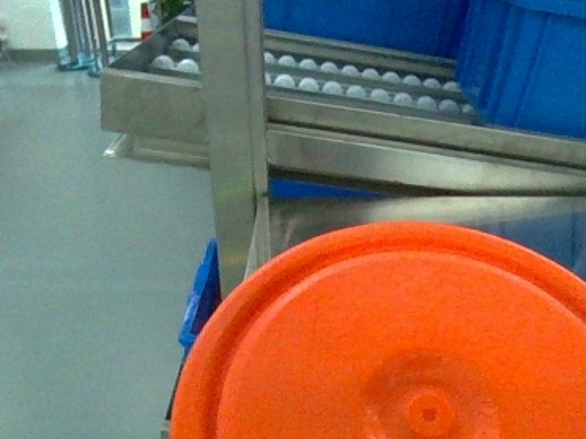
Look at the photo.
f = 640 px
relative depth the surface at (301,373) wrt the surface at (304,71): -100.8 cm.
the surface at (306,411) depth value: 6.2 cm.
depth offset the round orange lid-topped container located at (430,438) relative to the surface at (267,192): -69.3 cm.
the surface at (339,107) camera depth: 76.3 cm.
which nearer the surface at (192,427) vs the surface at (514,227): The surface at (192,427).
